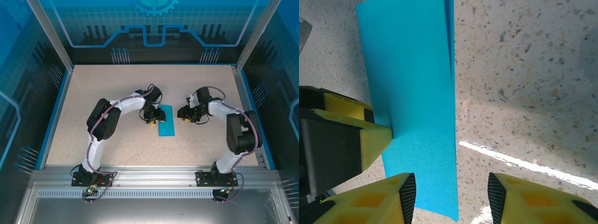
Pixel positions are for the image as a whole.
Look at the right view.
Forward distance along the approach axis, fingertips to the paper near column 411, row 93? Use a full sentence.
The approach depth from the fingertips to the paper near column 411, row 93 is about 8.0 centimeters.
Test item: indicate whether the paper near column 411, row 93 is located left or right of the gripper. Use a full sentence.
The paper near column 411, row 93 lies to the gripper's left.
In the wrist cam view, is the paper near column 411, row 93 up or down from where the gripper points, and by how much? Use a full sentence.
Viewed through the wrist-mounted camera, the paper near column 411, row 93 is displaced vertically from the gripper's boresight by 1.8 centimeters up.
